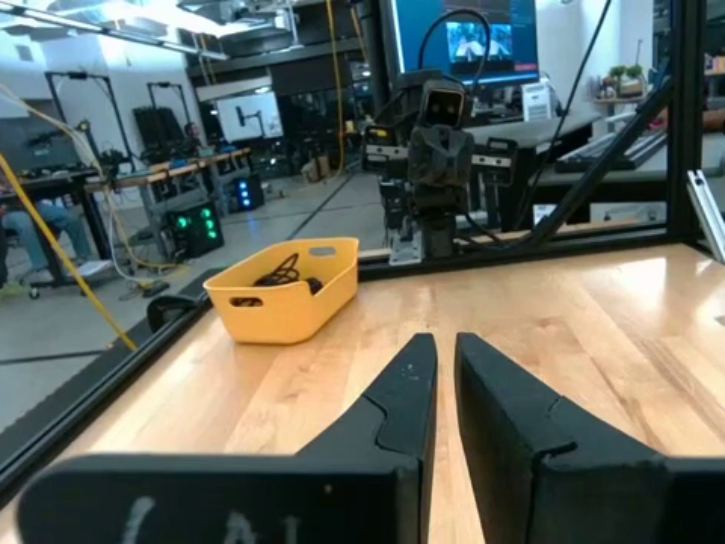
Q1. Tell me how far into the scene point (177, 162) sits, measured from the camera. Roughly is fine. Spell it out.
A1. five hundred eight centimetres

Q2. Please identify which of point (319, 159) and point (109, 393) is nearest the camera.
A2. point (109, 393)

Q3. Is the distance from the camera to point (302, 413) smaller than the distance from the camera to point (533, 80)?
A3. yes

Q4. What's nearer the camera in this picture, point (376, 46) or point (251, 500)?
A4. point (251, 500)

